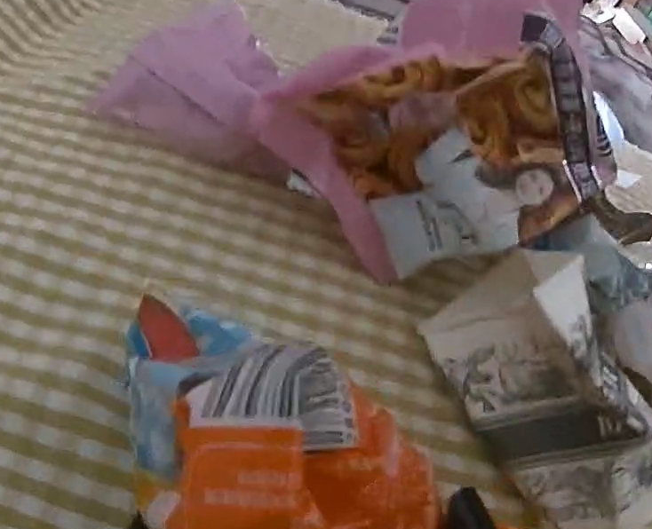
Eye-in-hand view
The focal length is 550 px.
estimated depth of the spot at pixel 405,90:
14.4 centimeters
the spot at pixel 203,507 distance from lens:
8.4 centimeters
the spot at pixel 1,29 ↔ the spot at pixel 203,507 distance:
26.6 centimeters
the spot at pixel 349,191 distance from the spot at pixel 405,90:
4.6 centimeters
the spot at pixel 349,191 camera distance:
18.1 centimeters
